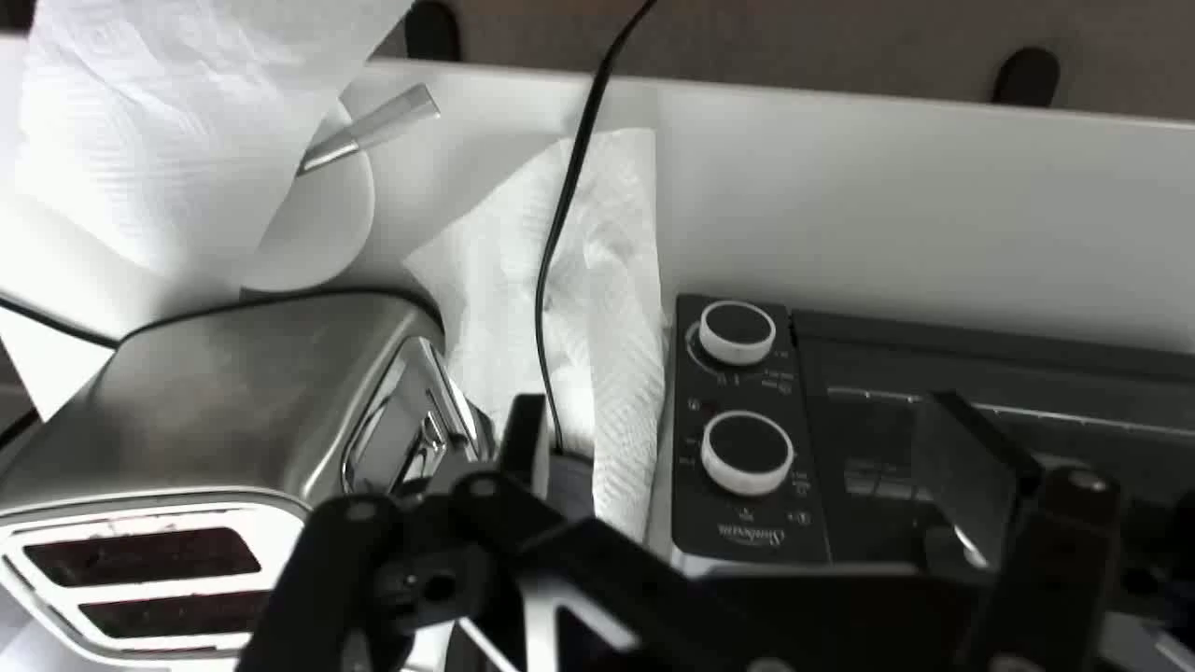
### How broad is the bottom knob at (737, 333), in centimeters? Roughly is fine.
4 centimeters

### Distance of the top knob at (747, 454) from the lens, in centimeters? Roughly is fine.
32 centimeters

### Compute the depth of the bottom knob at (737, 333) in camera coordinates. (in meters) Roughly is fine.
0.38 meters

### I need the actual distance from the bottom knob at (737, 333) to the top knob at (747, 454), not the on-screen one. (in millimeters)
87 millimeters

